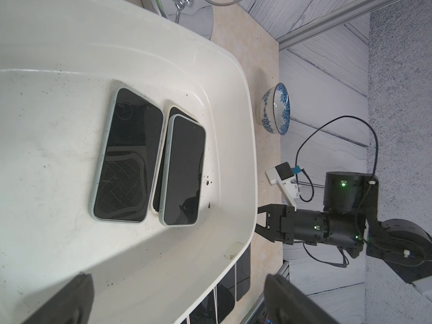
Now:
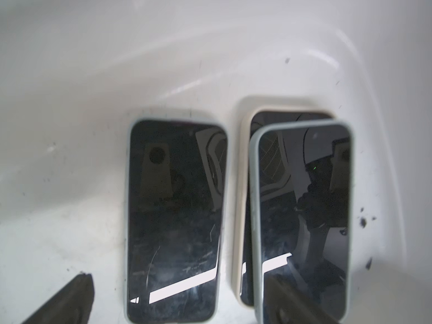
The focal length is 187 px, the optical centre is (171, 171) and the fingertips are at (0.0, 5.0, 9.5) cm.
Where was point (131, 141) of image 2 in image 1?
[116, 97]
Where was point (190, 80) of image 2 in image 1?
[148, 79]
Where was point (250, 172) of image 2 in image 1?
[167, 133]
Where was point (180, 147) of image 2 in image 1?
[136, 110]
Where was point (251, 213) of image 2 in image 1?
[166, 153]
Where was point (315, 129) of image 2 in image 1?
[194, 124]
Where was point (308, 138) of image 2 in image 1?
[191, 127]
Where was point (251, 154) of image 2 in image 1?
[170, 124]
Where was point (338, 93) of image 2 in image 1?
[202, 119]
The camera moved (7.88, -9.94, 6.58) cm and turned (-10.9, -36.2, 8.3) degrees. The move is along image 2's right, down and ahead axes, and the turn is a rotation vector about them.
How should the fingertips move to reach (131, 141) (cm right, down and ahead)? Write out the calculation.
In image 1: (116, 97)
Lens distortion: small
With the camera's turn undone = (116, 97) rotated by (10.9, 36.2, -8.3) degrees = (224, 52)
Disparity in x = 224 − 131 = 93 px
Pixels from centre = 224 − 171 = 53 px
Depth = (focal length × move right − pixels from centre × move ahead) / disparity = (187 × 7.88 − 53 × 6.58) / 93 = (1473.56 − 348.74) / 93 = 1124.82 / 93 = 12.1 cm
Right of the camera = (x − centre x) × depth / focal length = (131 − 171) × 12.1 / 187 = -2.6 cm
Down from the camera = (y − centre y) × depth / focal length = (141 − 171) × 12.1 / 187 = -1.9 cm
From the fingertips = (right, down, depth) − fingertips = (-2.6, -1.9, 12.1) − (0.0, 5.0, 9.5) = (-2.6, -6.9, 2.6) cm
Would closing now pinch that exact spot? no
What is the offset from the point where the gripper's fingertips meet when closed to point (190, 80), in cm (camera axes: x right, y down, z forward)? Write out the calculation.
In image 1: (148, 79)
Lens distortion: small
With the camera's turn undone = (148, 79) rotated by (10.9, 36.2, -8.3) degrees = (260, 10)
Disparity in x = 260 − 190 = 70 px
Pixels from centre = 260 − 171 = 89 px
Depth = (focal length × move right − pixels from centre × move ahead) / disparity = (187 × 7.88 − 89 × 6.58) / 70 = (1473.56 − 585.62) / 70 = 887.94 / 70 = 12.7 cm
Right of the camera ≈ 1.3 cm
Down from the camera ≈ -5.8 cm
From the fingertips = (right, down, depth) − fingertips = (1.3, -5.8, 12.7) − (0.0, 5.0, 9.5) = (1.3, -10.8, 3.2) cm
Would closing now pinch that exact spot? no
